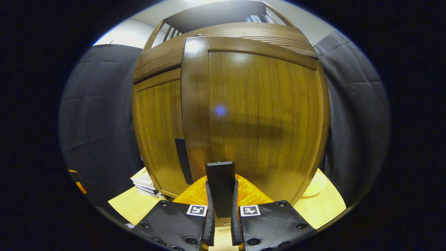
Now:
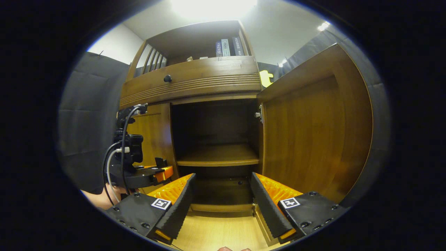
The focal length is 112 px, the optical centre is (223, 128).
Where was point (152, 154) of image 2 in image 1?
[171, 133]
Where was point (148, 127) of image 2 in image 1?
[168, 97]
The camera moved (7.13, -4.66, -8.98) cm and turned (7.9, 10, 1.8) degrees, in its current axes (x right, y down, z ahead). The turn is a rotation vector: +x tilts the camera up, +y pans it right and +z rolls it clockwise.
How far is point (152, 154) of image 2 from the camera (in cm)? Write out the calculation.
Same point in image 1: (171, 133)
Lens distortion: too large to triangulate
Depth by eye ≈ 32.7 cm
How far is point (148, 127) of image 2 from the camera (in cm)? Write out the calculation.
Same point in image 1: (168, 97)
Lens distortion: too large to triangulate
Depth by eye ≈ 31.9 cm
